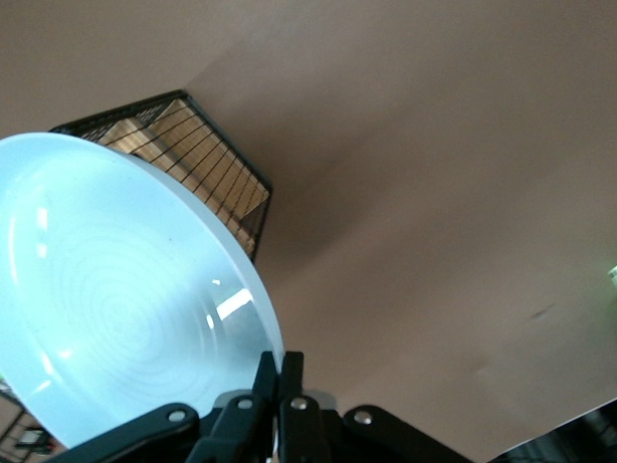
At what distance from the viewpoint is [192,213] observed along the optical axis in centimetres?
13.8

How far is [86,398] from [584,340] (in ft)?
2.262

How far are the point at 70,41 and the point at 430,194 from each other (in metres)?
0.457

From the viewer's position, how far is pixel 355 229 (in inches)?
20.70

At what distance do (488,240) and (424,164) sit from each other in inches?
5.83

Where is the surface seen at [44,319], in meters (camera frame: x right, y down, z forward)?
(-0.133, 0.045, 0.194)

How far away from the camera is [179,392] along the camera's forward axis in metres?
0.193

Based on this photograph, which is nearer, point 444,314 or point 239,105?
point 239,105

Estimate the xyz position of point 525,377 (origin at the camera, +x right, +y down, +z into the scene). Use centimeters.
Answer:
(36.2, 24.4, 64.0)

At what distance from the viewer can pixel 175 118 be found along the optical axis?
0.420 m

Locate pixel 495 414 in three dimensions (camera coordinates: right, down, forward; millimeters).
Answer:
(332, 324, 678)

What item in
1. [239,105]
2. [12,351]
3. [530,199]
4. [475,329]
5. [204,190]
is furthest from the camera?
[475,329]

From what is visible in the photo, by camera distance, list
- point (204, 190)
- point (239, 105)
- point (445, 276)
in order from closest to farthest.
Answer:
1. point (204, 190)
2. point (239, 105)
3. point (445, 276)

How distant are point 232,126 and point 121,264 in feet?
1.073

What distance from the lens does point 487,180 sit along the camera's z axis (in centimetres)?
49.4

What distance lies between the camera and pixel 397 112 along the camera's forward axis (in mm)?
460

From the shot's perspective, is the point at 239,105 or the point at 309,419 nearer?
the point at 309,419

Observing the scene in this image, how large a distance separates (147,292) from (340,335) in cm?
46.5

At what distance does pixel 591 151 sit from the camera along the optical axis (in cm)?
47.6

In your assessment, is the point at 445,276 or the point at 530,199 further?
the point at 445,276

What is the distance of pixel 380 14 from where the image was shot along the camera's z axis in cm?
41.6

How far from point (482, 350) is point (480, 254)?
0.583ft

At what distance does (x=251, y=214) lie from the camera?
48.9 centimetres
